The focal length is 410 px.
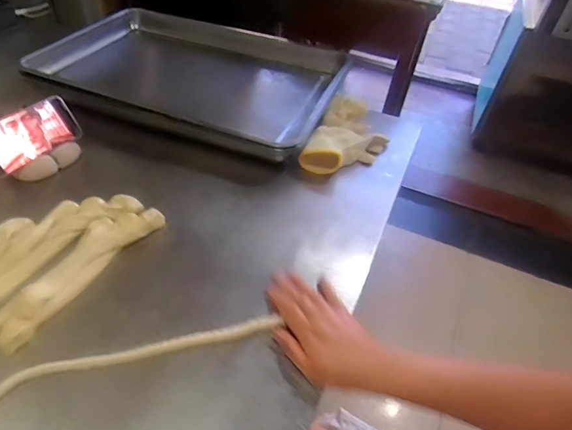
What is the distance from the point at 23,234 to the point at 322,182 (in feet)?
1.48

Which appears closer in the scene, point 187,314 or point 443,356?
point 187,314

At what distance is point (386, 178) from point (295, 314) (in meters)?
0.37

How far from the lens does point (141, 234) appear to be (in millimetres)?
550

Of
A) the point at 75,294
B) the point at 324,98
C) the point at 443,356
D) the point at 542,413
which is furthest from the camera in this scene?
the point at 443,356

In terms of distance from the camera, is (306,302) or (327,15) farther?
(327,15)

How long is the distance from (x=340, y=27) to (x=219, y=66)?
41.8 centimetres

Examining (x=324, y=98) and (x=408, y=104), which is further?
(x=408, y=104)

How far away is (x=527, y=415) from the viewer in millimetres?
424

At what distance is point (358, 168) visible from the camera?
748mm

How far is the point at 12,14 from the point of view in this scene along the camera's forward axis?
106.9 cm

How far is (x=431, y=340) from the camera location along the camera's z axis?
154.0cm

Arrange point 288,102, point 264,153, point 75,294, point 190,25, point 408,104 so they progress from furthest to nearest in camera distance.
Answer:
1. point 408,104
2. point 190,25
3. point 288,102
4. point 264,153
5. point 75,294

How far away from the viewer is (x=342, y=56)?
0.92 meters

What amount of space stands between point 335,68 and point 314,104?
0.17 metres

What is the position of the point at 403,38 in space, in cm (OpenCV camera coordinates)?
(33.8, -51.1, 120.4)

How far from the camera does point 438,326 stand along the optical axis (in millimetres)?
1515

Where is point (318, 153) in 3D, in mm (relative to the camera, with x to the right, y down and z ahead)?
(53, -103, 699)

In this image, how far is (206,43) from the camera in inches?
41.18

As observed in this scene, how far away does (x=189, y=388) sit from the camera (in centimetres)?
42.5

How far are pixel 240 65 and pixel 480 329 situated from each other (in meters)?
1.20

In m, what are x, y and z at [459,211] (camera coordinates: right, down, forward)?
(0.702, -0.017, 1.708)

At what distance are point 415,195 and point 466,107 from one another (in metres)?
1.13
